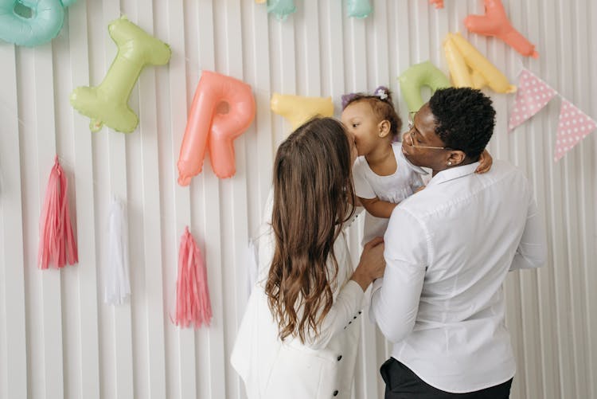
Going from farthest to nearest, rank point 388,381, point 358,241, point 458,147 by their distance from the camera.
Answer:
point 358,241 > point 388,381 > point 458,147

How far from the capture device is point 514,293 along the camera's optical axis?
2.48 meters

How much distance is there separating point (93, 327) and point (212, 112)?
0.79 m

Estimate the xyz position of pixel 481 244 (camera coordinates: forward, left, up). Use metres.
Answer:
(1.39, -0.46, -0.11)

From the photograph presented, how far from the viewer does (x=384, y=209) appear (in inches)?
65.6

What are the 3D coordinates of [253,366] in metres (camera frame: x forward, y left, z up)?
(1.53, 0.12, -0.46)

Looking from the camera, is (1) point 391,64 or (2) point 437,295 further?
(1) point 391,64

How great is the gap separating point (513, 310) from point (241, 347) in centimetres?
142

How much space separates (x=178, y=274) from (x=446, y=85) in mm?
1277

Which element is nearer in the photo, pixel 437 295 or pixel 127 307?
pixel 437 295

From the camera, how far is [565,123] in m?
2.44

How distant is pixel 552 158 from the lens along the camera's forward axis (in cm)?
256

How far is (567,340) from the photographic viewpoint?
2607mm

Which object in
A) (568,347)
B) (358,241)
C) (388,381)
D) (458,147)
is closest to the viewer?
(458,147)

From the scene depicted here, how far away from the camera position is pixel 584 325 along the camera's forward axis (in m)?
2.65

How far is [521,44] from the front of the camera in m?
2.39

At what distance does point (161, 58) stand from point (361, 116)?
669mm

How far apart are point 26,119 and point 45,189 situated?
22cm

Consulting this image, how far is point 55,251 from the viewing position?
167 cm

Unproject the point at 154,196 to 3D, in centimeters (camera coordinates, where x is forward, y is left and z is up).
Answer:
(184, 48, 1)

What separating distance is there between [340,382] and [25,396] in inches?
37.3

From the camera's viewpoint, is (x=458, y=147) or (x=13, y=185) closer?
(x=458, y=147)

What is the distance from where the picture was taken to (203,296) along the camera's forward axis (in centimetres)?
188
